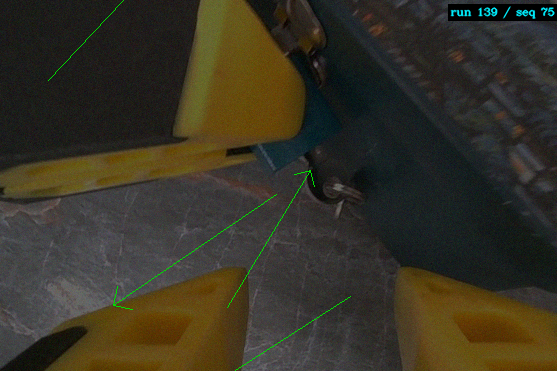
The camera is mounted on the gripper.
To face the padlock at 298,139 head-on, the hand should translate 1 centimeter left and 3 centimeters up.
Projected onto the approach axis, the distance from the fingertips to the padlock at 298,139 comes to 2 centimeters.
